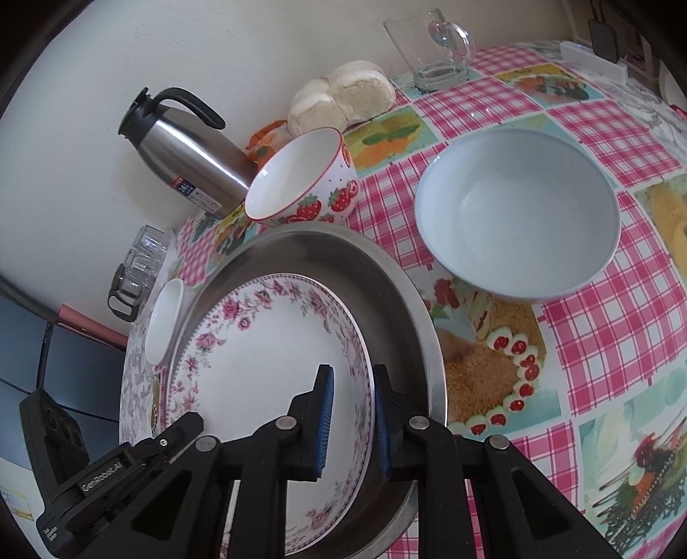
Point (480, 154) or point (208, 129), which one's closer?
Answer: Point (480, 154), by the look of it.
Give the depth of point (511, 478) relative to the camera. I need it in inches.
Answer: Point (511, 478) sits about 1.9 inches away.
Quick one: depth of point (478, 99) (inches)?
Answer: Point (478, 99) sits about 8.1 inches away.
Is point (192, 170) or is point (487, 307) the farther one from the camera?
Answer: Point (192, 170) is deeper.
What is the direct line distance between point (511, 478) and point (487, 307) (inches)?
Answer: That's roughly 4.5 inches.
